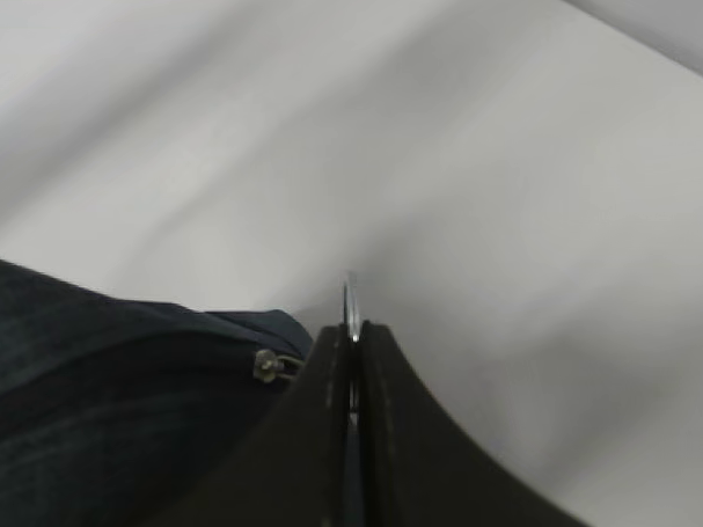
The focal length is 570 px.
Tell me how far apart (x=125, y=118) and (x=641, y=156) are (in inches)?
12.57

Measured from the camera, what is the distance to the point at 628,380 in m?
0.21

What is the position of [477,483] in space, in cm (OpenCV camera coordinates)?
(1.5, 2.6, 6.7)

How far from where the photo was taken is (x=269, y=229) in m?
0.31

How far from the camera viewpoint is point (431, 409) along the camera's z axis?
8.5cm

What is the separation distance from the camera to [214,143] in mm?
350

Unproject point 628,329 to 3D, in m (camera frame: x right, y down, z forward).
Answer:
(0.107, 0.025, 0.220)

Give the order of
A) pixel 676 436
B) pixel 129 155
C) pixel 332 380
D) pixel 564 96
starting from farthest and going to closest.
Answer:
pixel 129 155, pixel 564 96, pixel 676 436, pixel 332 380

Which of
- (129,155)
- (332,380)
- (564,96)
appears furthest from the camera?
(129,155)

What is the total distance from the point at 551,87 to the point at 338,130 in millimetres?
114

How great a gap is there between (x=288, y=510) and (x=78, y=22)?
1.660 feet

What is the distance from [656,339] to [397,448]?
177mm

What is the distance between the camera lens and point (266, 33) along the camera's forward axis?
0.37m

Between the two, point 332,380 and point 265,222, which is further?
point 265,222

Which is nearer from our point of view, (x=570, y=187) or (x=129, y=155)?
(x=570, y=187)

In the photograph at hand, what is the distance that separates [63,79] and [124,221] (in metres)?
0.17

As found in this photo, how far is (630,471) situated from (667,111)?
0.15 meters

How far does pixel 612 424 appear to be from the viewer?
21.0cm

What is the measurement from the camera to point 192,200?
336mm

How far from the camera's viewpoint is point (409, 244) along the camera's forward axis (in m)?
0.27

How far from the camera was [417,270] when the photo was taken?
264 millimetres

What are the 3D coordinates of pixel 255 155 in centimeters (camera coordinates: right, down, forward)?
(-5.6, -6.3, 33.3)

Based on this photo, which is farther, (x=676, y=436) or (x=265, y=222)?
(x=265, y=222)
